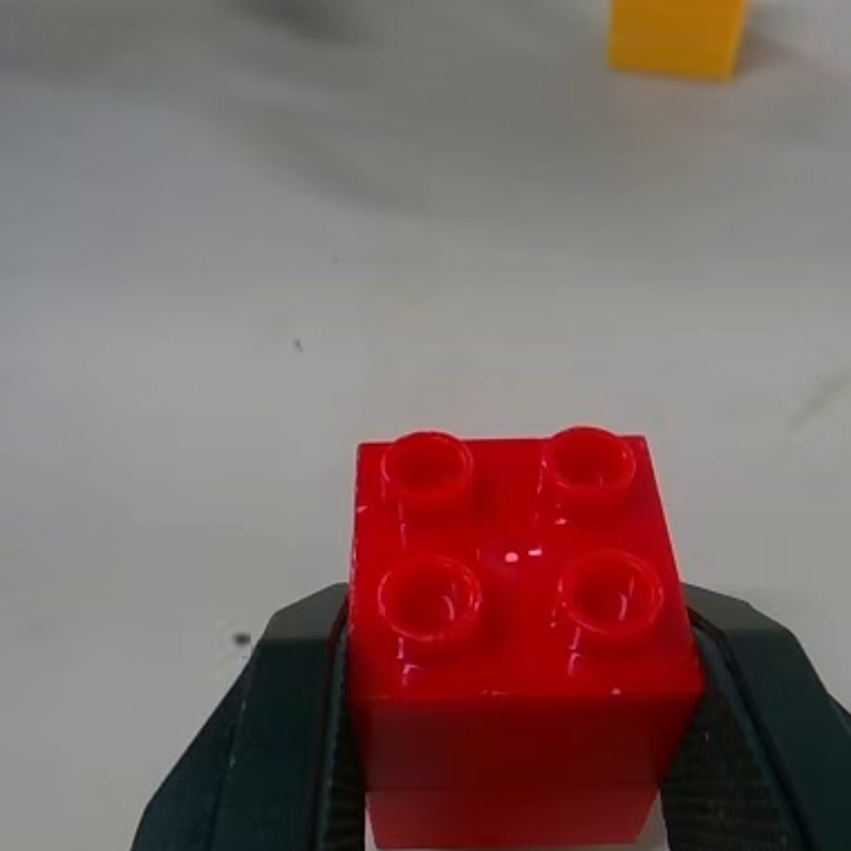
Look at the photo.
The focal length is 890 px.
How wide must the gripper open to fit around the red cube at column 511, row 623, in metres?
approximately 0.03m
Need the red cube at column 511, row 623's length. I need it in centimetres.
approximately 4cm
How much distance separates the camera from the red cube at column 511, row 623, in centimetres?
approximately 8cm
